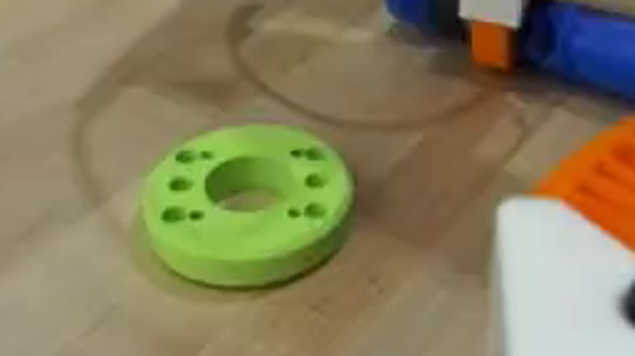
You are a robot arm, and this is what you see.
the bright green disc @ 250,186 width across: 8.5 cm
